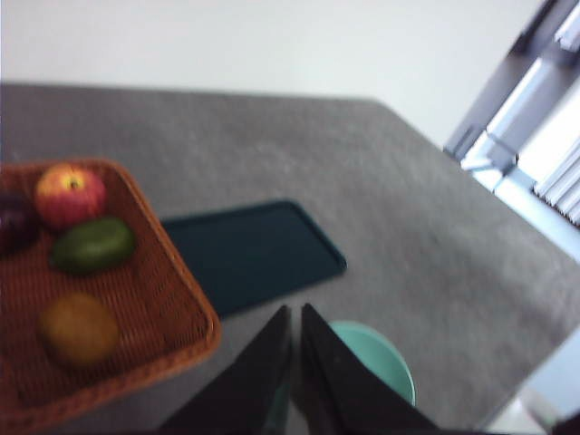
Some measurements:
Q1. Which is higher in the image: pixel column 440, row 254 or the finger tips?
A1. pixel column 440, row 254

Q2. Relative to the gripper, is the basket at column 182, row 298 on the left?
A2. yes

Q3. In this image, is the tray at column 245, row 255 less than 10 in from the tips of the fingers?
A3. no

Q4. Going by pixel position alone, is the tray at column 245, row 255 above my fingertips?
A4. yes

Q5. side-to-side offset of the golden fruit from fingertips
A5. 7.3 in to the left

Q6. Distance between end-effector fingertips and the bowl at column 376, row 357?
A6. ~15.1 in

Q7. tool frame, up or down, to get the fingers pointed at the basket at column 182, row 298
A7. down

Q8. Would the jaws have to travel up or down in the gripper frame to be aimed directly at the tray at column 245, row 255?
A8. down

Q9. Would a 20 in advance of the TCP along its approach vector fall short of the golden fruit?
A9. no

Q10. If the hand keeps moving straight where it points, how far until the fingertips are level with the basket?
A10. ~9.9 in

